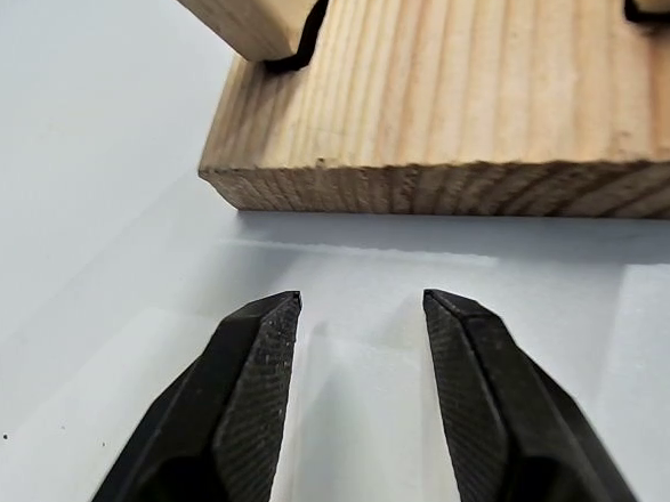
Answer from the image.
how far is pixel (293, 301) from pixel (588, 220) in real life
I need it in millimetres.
Best guess: 86 millimetres.
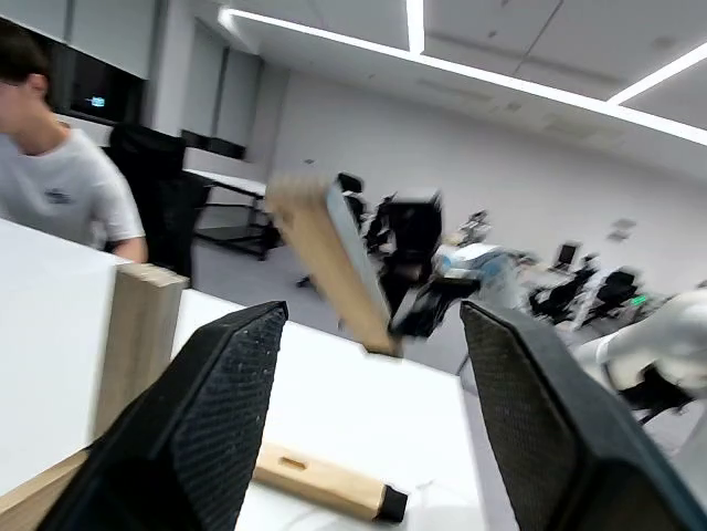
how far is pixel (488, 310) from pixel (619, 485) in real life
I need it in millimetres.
Best guess: 44 millimetres.
